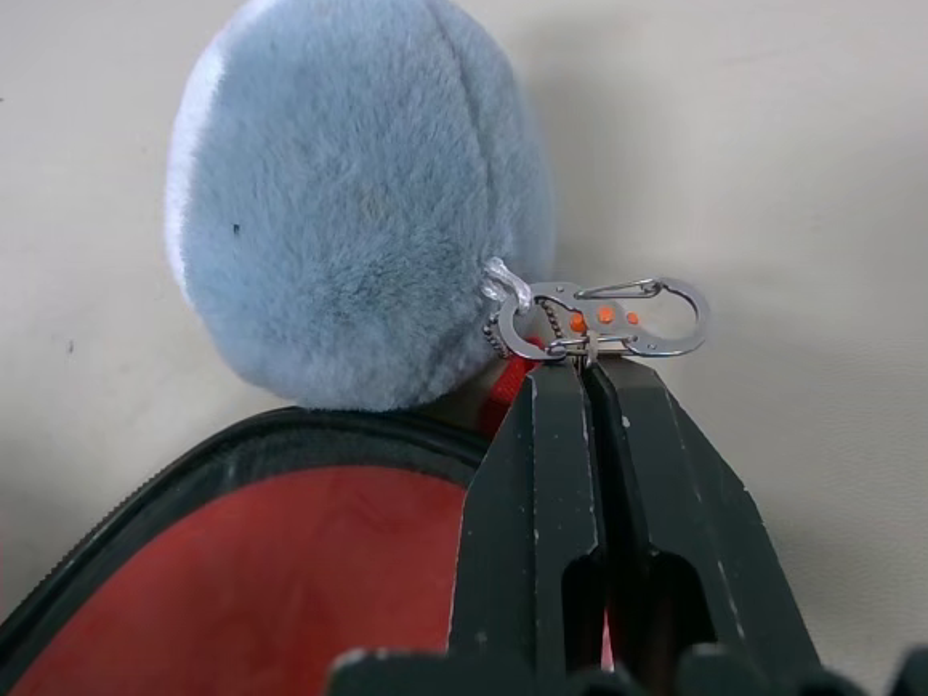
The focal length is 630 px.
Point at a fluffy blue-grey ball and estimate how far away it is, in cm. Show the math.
Position in the image: (358, 159)
Opposite edges: (169, 168), (545, 168)
Span in pixels = 545 - 169 = 376 px
Actual span ≈ 6.0 cm
Distance = focal length · actual span / span in pixels = 630 · 6.0 / 376 = 10.1 cm
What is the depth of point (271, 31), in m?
0.095
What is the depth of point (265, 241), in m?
0.096
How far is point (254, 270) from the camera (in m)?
0.096
